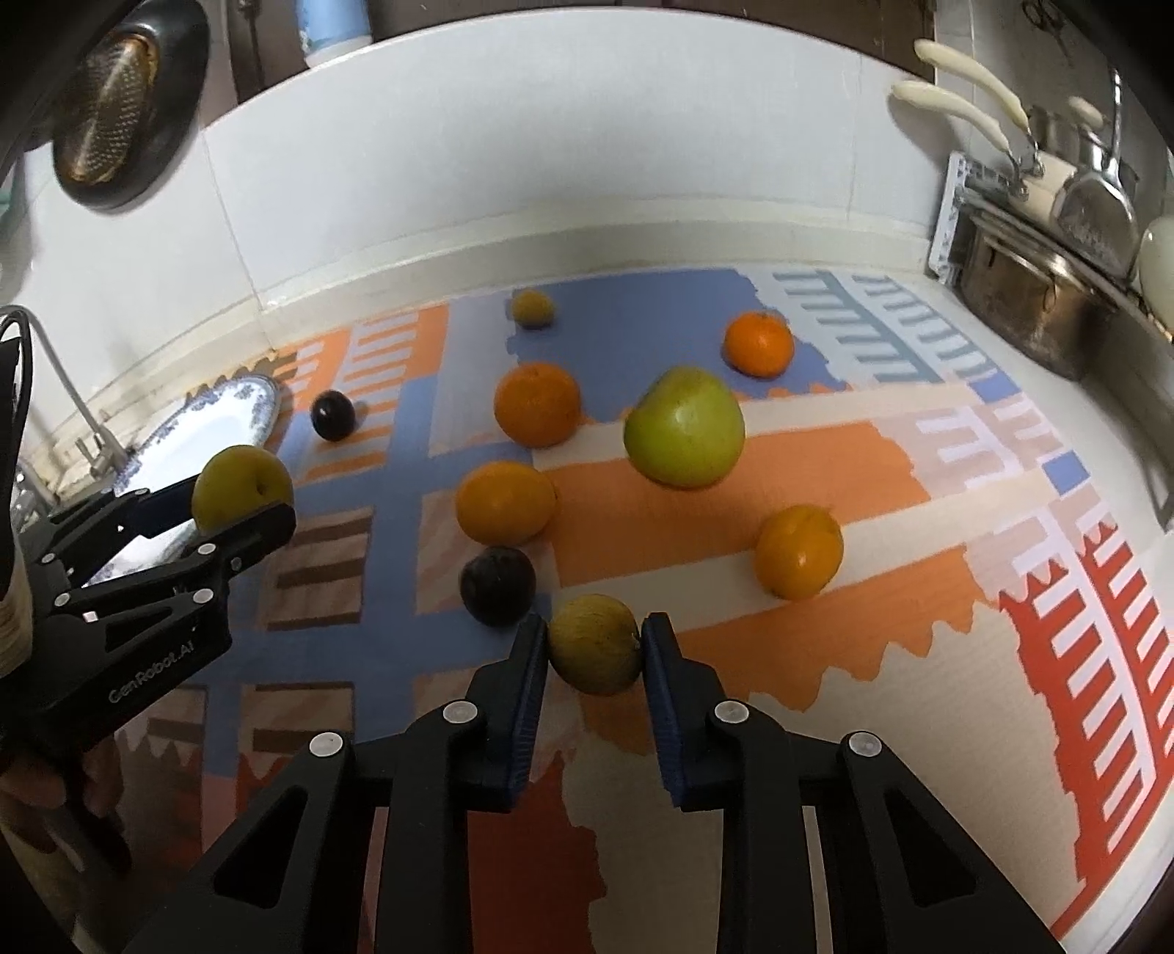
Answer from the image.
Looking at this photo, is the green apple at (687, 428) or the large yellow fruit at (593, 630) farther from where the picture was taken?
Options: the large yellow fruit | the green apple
the green apple
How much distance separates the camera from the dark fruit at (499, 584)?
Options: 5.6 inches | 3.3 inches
5.6 inches
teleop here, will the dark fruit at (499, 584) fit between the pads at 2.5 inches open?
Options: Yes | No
Yes
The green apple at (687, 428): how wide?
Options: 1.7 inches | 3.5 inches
1.7 inches
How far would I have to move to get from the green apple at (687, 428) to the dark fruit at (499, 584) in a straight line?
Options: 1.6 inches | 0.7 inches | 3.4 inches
3.4 inches
